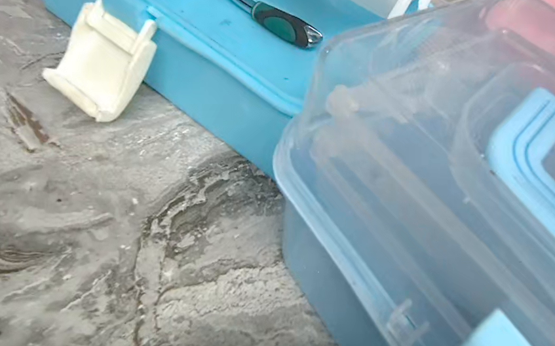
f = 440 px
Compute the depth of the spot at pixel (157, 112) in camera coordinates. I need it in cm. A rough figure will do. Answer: 30
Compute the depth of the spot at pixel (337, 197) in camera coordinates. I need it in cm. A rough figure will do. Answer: 17
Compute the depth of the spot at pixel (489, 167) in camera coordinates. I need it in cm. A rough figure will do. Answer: 13
